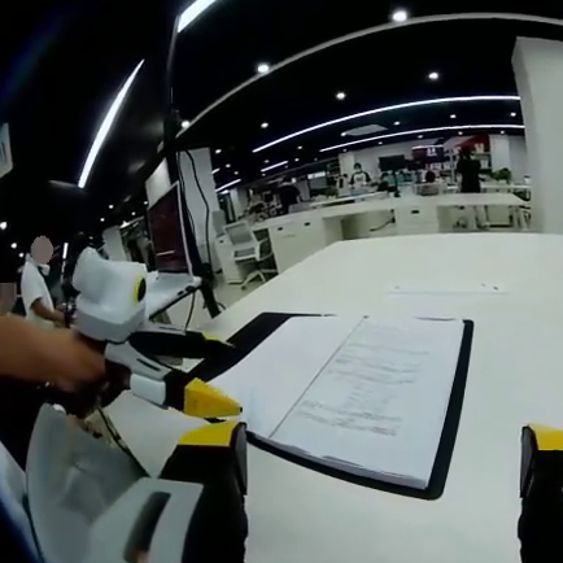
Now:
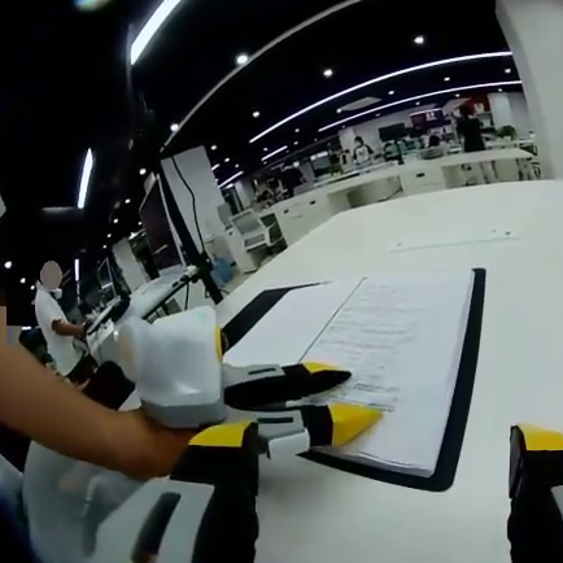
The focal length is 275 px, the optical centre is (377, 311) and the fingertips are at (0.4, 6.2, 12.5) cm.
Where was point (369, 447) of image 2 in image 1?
[373, 462]
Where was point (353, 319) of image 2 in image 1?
[357, 354]
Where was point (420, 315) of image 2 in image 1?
[418, 358]
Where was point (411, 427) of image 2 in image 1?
[408, 448]
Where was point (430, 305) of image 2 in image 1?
[426, 349]
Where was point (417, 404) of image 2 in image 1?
[414, 431]
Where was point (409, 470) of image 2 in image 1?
[406, 481]
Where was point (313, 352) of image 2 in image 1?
[320, 379]
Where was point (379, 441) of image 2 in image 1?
[381, 458]
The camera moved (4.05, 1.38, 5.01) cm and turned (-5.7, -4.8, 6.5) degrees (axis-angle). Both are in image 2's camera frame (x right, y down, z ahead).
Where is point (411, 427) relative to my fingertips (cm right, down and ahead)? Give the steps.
Same point in image 1: (408, 448)
Lens distortion: too large to triangulate
Estimated depth ≈ 19.9 cm
Right of the camera ≈ 2.7 cm
Down from the camera ≈ 9.0 cm
From the fingertips = (right, down, depth) − fingertips = (2.7, 9.0, 19.9) − (0.4, 6.2, 12.5) = (2.3, 2.8, 7.4) cm
If I closed now, would that point be between the fingertips? no
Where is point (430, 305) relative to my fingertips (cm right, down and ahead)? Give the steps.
Same point in image 1: (426, 349)
Lens distortion: small
Corrected for the turn = (426, 349) rotated by (5.7, 4.8, -6.5) degrees = (452, 315)
Shift in x = 452 − 430 = 22 px
Pixels from centre = 452 − 377 = 75 px
Depth = (focal length × move right − pixels from centre × move ahead) / shift = (275 × 4.05 − 75 × 5.01) / 22 = (1113.75 − 375.75) / 22 = 738 / 22 = 33.5 cm
Right of the camera = (x − centre x) × depth / focal length = (430 − 377) × 33.5 / 275 = 6.5 cm
Down from the camera = (y − centre y) × depth / focal length = (305 − 311) × 33.5 / 275 = -0.7 cm
From the fingertips = (right, down, depth) − fingertips = (6.5, -0.7, 33.5) − (0.4, 6.2, 12.5) = (6.1, -6.9, 21.0) cm
If I closed now, would that point be between the fingertips? no
